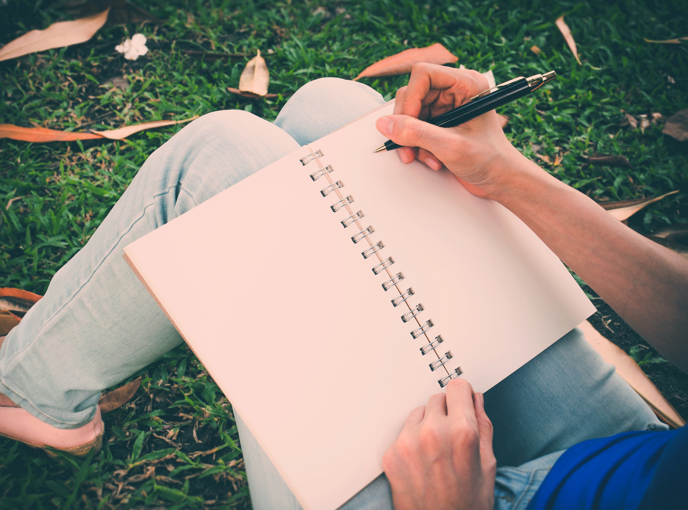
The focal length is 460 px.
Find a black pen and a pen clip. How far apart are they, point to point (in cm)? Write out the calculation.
Black pen: pixel (484, 102), depth ≈ 30.1 cm
Pen clip: pixel (495, 88), depth ≈ 30.7 cm
Gap in the image plane ≈ 1.5 cm
Depth gap = 30.7 - 30.1 = 0.6 cm
Distance = sqrt(gap in the image plane^2 + depth gap^2) = sqrt(1.5^2 + 0.6^2) = 1.6 cm
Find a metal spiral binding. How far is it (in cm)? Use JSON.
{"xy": [382, 265], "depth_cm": 29.3}
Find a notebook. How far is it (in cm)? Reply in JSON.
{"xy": [351, 300], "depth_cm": 28.4}
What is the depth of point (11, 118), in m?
0.477
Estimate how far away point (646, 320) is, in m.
0.292
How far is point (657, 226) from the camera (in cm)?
49.4
